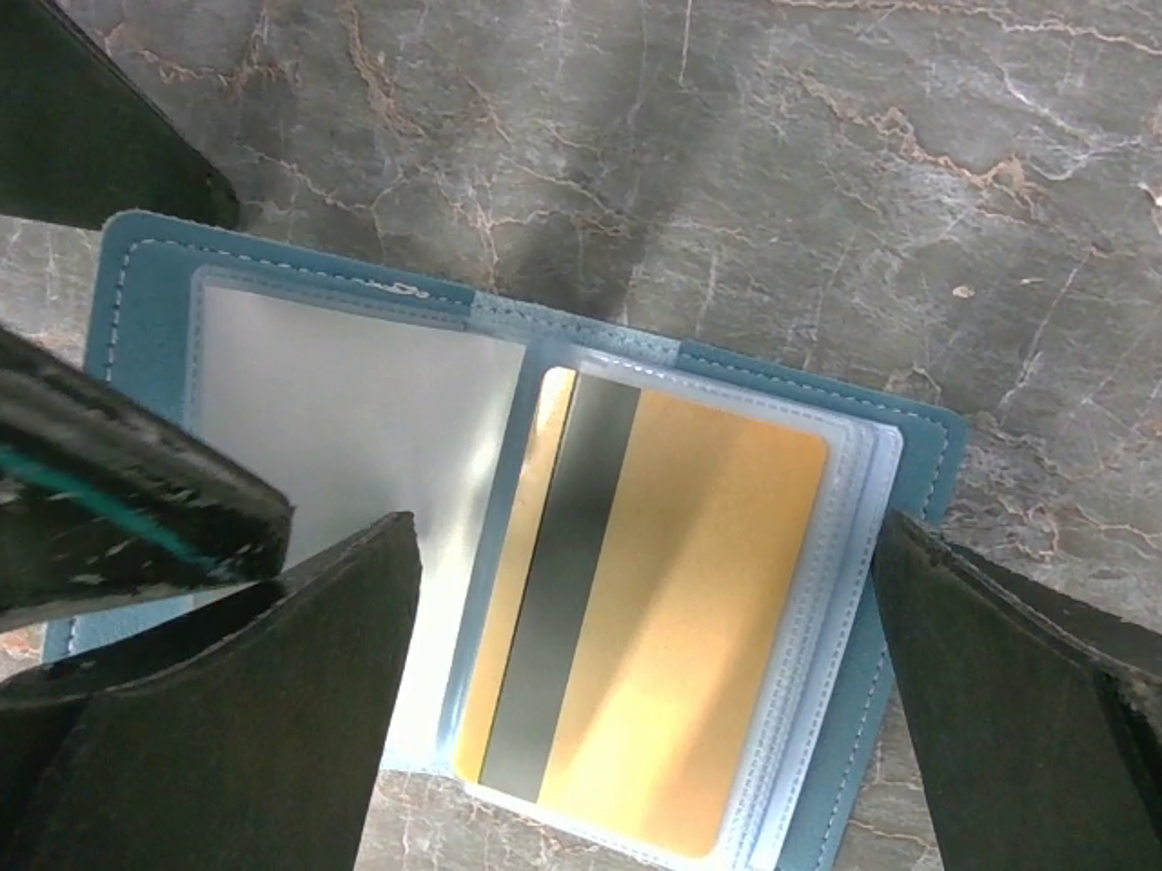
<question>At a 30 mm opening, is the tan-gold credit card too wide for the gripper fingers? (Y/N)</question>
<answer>Y</answer>
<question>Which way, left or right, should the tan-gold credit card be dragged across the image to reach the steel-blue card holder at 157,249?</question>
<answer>left</answer>
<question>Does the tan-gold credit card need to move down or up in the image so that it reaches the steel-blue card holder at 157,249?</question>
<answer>up</answer>
